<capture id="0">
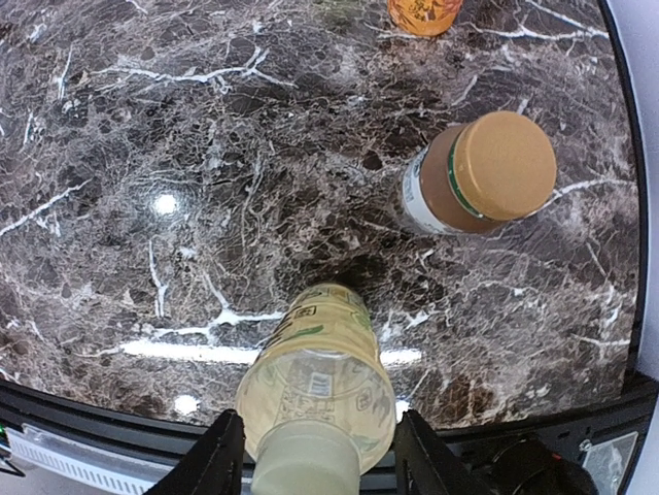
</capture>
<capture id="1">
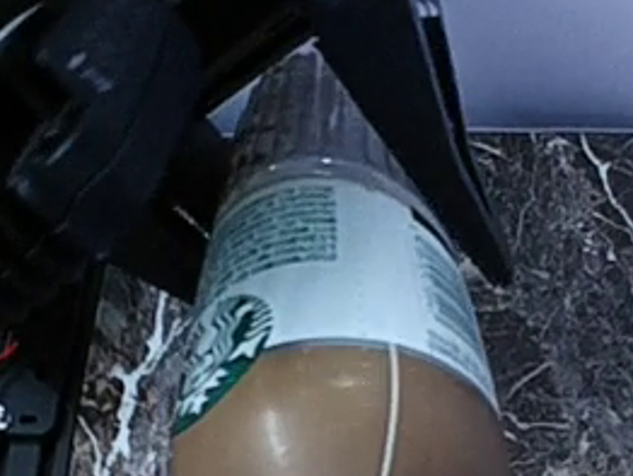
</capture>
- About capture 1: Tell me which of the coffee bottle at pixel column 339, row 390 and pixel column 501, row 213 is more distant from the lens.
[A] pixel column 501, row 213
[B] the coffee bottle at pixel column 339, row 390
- A
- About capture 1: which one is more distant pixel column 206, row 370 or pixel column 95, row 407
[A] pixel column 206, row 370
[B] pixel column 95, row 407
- B
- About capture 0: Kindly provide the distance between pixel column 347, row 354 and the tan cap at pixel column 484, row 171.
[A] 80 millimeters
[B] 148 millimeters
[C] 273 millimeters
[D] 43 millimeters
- A
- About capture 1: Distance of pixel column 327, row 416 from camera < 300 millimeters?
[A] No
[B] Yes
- B
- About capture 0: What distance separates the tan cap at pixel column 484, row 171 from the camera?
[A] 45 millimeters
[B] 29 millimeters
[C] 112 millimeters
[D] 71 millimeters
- C
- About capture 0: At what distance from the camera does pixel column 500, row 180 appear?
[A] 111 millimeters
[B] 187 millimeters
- A
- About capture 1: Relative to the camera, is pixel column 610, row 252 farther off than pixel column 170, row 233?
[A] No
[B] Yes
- B
